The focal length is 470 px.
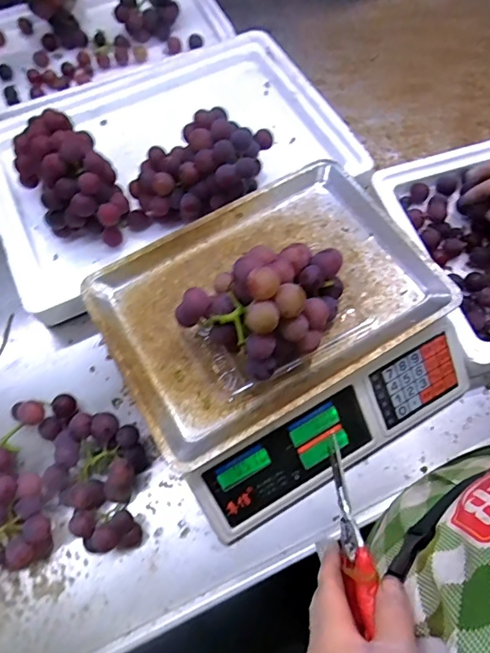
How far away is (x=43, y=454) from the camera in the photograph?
535mm

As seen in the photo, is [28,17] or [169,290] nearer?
[169,290]

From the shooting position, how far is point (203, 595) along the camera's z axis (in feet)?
1.548

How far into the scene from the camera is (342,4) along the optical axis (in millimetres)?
757

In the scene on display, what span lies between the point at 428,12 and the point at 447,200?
359 mm

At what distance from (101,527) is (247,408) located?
192 mm

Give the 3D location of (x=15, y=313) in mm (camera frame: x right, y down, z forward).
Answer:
(-306, -17, 620)

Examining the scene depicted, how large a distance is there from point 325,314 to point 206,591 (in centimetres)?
30.5

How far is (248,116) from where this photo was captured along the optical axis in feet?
2.404

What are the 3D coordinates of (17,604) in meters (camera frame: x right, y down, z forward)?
(-0.232, 0.283, 0.475)

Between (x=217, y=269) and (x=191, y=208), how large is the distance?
113 mm

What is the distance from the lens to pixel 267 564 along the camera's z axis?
486 mm

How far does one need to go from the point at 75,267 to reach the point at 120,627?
0.420 metres

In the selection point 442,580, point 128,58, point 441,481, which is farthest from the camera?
point 128,58

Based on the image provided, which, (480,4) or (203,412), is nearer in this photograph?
(203,412)

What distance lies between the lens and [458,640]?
243mm

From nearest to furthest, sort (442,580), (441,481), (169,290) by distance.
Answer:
(442,580), (441,481), (169,290)

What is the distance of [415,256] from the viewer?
49.6cm

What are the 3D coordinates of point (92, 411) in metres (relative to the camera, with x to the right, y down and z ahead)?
(-0.185, 0.103, 0.563)

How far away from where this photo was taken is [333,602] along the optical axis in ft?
1.057

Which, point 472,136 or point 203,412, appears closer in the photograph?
point 203,412

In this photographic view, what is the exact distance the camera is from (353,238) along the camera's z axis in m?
0.521

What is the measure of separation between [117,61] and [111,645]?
81.9 cm
